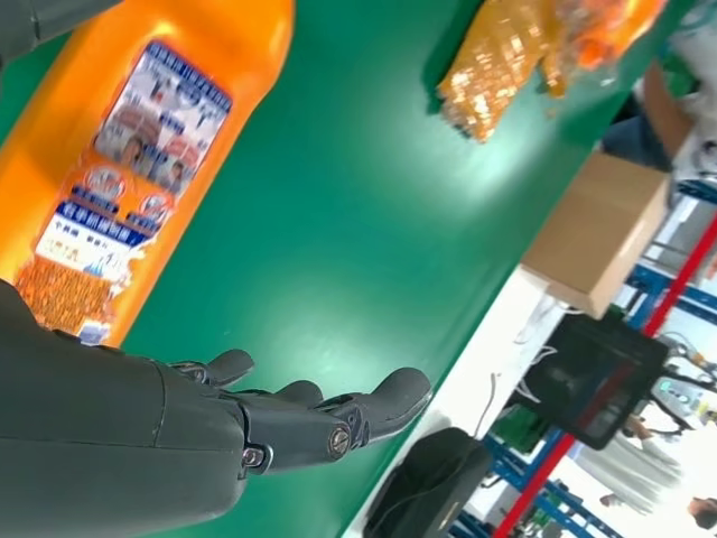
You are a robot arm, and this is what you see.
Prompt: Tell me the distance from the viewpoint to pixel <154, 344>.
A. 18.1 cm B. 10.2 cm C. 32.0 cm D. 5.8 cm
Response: C.

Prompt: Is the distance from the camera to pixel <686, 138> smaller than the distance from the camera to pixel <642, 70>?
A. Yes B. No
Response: B.

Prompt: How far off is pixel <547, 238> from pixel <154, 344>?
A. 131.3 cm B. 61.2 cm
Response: B.

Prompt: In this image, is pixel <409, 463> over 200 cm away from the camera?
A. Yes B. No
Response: B.

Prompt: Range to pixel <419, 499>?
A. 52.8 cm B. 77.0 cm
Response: B.

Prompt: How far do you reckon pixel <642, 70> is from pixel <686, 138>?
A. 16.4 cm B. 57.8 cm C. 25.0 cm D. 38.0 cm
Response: C.

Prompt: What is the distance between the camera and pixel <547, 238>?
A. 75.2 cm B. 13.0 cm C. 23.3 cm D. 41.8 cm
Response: A.

